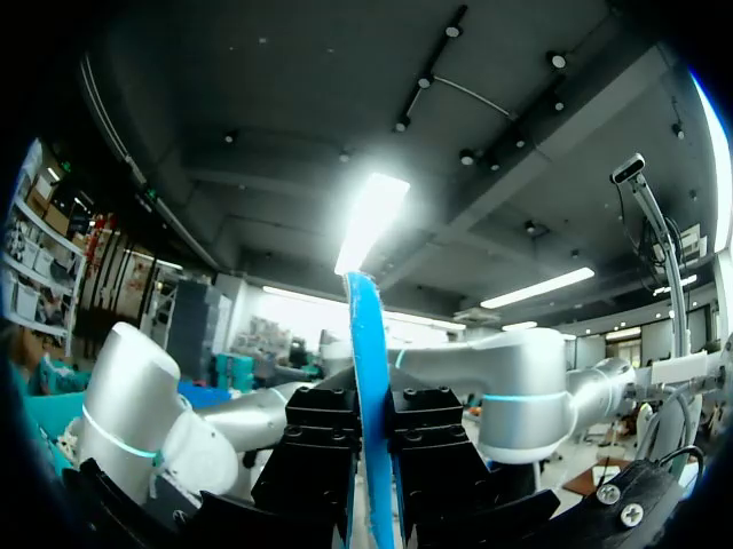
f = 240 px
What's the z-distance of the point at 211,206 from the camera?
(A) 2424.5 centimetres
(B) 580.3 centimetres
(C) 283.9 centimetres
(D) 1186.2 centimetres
C
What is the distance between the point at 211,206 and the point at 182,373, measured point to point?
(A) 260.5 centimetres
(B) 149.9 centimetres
A
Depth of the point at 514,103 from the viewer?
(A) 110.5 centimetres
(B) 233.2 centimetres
A
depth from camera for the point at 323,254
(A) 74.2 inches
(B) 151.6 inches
B
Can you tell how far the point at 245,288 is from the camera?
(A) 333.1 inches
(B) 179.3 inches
B
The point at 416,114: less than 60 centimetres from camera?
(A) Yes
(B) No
B
